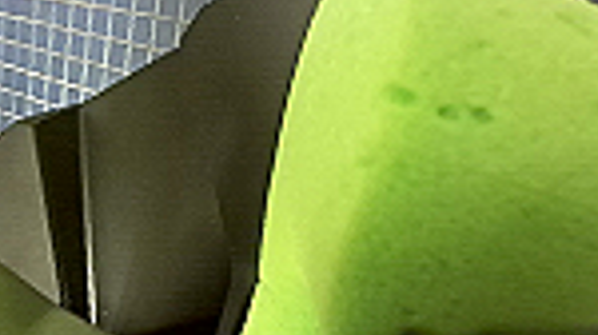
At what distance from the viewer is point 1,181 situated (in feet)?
1.18

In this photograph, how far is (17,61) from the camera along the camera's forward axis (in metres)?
0.74

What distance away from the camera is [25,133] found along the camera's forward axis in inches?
13.49

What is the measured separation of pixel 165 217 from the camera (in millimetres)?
304

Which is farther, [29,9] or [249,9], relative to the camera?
[29,9]

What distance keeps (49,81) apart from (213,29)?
651 millimetres

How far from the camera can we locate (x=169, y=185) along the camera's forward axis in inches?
12.00

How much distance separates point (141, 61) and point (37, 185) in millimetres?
349

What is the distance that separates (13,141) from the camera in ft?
1.15

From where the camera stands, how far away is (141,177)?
323 millimetres

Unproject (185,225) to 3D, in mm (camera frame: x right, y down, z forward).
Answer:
(-96, 49, 294)

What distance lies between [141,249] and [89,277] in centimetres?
7.2

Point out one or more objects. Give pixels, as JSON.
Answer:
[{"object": "sponge", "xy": [456, 177]}]

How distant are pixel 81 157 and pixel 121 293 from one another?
14.8 cm

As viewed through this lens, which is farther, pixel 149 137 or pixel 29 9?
pixel 29 9

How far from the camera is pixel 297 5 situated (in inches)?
8.59

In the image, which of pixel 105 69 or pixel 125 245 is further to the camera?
pixel 105 69

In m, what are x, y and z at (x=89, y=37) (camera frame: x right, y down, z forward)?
(-0.394, -0.245, 0.655)
